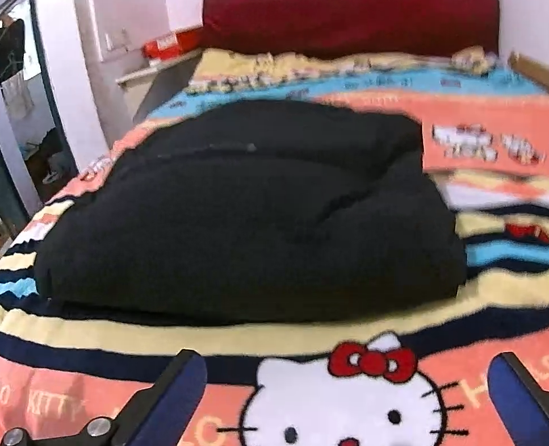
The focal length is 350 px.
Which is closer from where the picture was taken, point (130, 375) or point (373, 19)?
point (130, 375)

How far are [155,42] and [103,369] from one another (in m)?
1.714

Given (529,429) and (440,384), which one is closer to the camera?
(529,429)

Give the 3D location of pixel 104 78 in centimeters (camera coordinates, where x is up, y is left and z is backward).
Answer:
(66.3, 80.7, -138.3)

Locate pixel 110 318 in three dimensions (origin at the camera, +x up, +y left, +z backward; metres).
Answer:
(-0.106, 0.200, -0.376)

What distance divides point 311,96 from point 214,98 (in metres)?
0.418

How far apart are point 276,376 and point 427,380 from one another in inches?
4.83

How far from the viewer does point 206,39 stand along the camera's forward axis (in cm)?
164.2

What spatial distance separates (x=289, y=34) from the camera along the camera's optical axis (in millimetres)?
1544

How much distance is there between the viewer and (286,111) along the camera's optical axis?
1.452 feet

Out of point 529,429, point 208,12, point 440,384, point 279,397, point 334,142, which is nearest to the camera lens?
point 529,429

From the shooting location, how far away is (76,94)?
52.26 inches

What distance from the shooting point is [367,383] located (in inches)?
9.62

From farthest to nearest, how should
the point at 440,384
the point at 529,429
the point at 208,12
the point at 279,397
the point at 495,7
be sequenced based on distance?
the point at 208,12
the point at 495,7
the point at 279,397
the point at 440,384
the point at 529,429

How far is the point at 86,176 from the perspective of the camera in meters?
0.848

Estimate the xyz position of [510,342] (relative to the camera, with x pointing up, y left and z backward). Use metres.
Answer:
(-0.103, -0.202, -0.242)

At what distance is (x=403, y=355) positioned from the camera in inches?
10.39

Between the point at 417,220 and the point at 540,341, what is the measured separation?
0.165 meters

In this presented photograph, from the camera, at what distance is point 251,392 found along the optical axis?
0.837 feet

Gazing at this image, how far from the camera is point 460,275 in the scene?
0.286 meters

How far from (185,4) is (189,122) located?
170.9cm

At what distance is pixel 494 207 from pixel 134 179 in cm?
48.4

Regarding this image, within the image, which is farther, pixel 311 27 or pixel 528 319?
pixel 311 27
